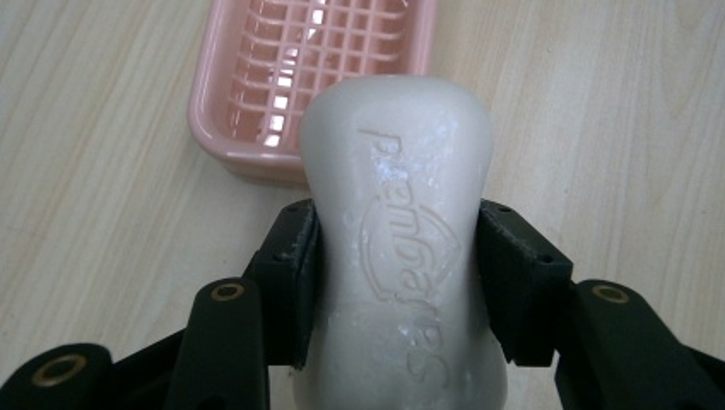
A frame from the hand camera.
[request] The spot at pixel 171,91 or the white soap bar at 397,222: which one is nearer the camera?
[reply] the white soap bar at 397,222
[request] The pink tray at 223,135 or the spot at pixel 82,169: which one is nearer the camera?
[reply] the pink tray at 223,135
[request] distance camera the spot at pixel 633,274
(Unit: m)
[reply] 0.156 m
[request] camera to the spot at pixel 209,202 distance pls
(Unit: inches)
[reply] 6.3 in
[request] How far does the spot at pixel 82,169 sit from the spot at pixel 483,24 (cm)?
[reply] 19.4 cm
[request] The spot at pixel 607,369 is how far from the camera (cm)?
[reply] 5.2 cm
